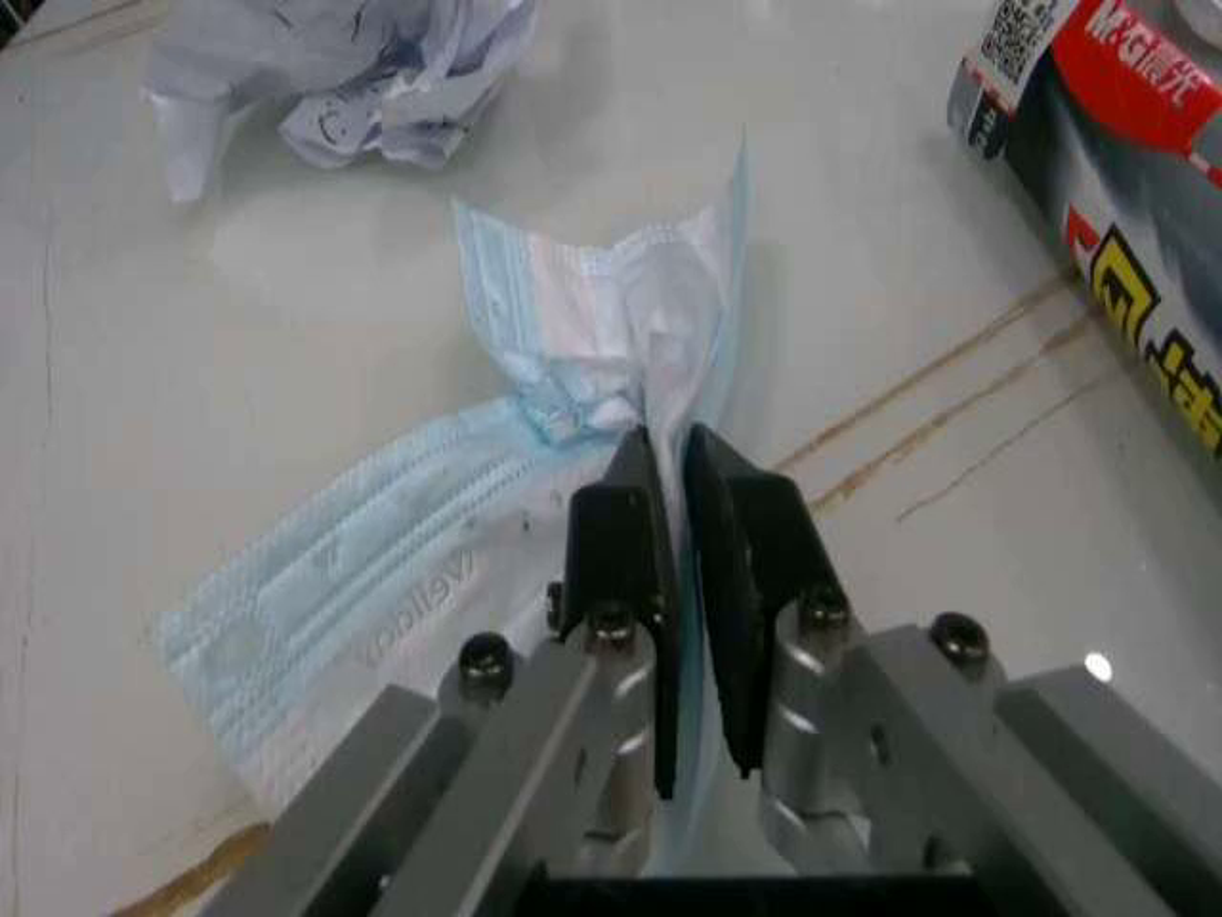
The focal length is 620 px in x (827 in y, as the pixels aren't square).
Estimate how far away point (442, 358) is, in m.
0.161
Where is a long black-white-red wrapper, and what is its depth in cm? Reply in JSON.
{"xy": [1108, 170], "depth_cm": 12.6}
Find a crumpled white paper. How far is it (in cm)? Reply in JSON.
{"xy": [346, 79], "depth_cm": 21.6}
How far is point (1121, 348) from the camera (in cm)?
12.8
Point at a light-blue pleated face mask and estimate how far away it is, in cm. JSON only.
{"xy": [487, 516], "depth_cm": 13.7}
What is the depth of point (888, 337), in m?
0.141
